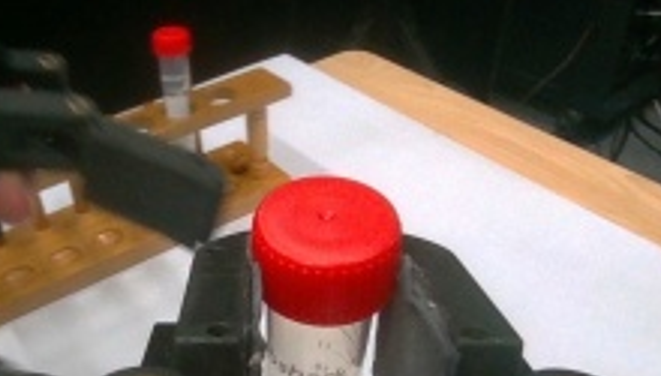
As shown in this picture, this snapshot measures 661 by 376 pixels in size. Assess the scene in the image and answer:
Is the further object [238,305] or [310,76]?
[310,76]

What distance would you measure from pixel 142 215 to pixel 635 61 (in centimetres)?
175.5

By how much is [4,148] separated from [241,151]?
33.0 cm

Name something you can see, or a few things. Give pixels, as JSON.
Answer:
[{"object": "red-capped centrifuge tube", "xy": [316, 347]}]

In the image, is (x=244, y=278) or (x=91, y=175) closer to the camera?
(x=244, y=278)

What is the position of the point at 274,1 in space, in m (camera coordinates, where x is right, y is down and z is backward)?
(-0.130, -0.417, -1.515)

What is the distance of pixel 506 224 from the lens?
45.2 cm

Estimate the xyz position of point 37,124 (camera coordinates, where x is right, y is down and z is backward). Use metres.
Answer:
(-0.075, -0.016, -0.162)

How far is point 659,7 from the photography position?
1.722 metres

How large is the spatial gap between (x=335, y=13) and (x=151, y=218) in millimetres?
1551

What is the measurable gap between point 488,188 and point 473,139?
0.102 meters

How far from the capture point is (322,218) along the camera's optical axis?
8.4 centimetres

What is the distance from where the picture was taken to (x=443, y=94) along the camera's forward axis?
64.3cm

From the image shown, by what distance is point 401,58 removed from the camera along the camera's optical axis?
67.64 inches

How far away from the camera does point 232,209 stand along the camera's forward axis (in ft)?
1.449

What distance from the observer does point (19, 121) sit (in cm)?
16.0

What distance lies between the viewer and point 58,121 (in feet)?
0.537
